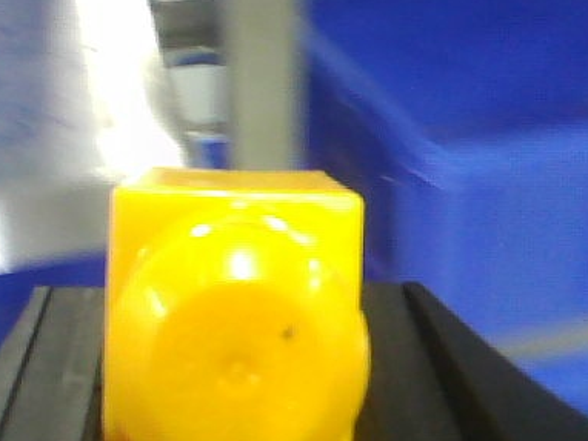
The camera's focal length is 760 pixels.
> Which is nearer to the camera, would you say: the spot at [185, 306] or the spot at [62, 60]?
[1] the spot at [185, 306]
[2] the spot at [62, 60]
[1] the spot at [185, 306]
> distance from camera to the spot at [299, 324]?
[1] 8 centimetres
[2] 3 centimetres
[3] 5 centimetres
[1] 8 centimetres
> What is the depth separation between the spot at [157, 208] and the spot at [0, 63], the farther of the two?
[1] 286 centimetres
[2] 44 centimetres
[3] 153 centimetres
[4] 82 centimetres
[2] 44 centimetres
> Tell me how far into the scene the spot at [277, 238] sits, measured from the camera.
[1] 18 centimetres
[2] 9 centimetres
[2] 9 centimetres
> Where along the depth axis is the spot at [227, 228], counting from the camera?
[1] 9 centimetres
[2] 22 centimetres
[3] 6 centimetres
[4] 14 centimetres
[1] 9 centimetres
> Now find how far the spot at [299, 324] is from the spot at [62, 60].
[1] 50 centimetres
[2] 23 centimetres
[1] 50 centimetres
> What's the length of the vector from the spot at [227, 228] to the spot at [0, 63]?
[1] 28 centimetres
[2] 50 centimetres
[2] 50 centimetres
